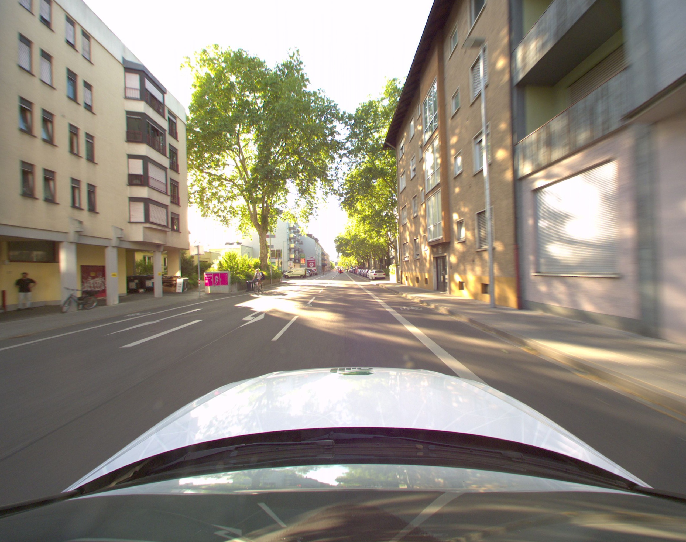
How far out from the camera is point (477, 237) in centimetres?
1029

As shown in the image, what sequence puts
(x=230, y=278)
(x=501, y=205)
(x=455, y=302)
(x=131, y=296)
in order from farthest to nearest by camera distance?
(x=230, y=278), (x=131, y=296), (x=455, y=302), (x=501, y=205)

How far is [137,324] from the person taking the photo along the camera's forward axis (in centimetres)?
855

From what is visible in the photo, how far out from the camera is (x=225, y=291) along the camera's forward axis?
22430mm

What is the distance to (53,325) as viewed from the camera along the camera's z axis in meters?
9.36

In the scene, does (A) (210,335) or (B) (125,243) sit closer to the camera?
(A) (210,335)

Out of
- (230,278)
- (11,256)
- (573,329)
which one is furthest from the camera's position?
(230,278)

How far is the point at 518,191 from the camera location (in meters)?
7.75

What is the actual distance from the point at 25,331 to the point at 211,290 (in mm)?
13852

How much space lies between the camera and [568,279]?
6.26m

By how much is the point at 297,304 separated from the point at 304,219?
33.6m

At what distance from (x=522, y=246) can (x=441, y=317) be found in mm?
3261

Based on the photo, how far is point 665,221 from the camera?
4.29 meters

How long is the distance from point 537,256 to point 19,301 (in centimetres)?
2245

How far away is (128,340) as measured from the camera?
6391mm

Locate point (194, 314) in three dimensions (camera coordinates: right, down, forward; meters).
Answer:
(-5.51, 1.60, 9.84)

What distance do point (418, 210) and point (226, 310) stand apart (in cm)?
1318

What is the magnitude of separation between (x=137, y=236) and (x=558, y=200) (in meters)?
20.7

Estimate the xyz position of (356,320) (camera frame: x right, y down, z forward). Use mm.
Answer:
(426, 1429, 7713)

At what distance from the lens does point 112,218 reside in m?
15.2

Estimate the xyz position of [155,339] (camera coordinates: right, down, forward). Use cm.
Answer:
(-443, 159, 630)

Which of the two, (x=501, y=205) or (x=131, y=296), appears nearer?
(x=501, y=205)

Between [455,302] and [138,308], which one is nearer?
[455,302]
